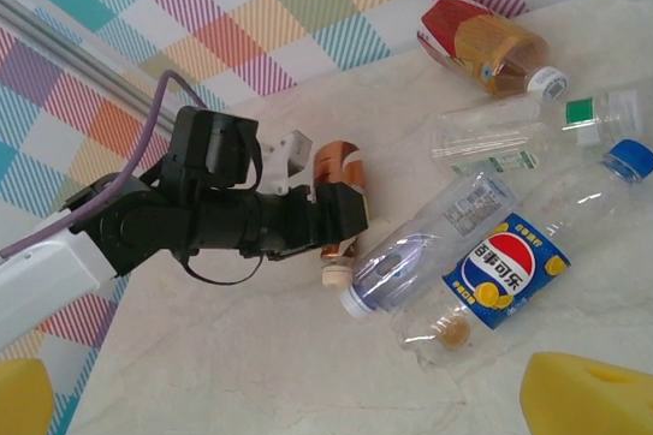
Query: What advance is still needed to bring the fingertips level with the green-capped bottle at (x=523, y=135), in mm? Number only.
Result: 326
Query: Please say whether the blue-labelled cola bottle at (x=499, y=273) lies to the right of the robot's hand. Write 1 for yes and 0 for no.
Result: 1
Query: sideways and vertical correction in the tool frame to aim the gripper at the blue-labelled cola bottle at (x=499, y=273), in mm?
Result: right 166; down 132
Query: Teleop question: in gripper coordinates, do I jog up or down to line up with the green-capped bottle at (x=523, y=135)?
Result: down
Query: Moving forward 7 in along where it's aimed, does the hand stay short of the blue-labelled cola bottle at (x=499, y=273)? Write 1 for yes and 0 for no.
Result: 1
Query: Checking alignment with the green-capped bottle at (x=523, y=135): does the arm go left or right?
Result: right
